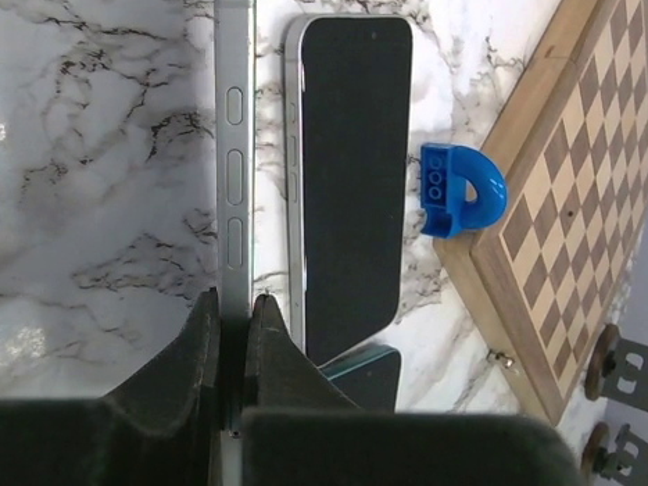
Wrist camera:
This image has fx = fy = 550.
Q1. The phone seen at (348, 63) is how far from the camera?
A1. Approximately 21.1 centimetres.

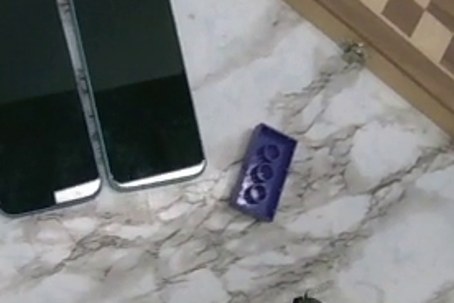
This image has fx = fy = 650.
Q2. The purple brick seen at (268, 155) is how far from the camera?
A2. Approximately 45.9 centimetres.

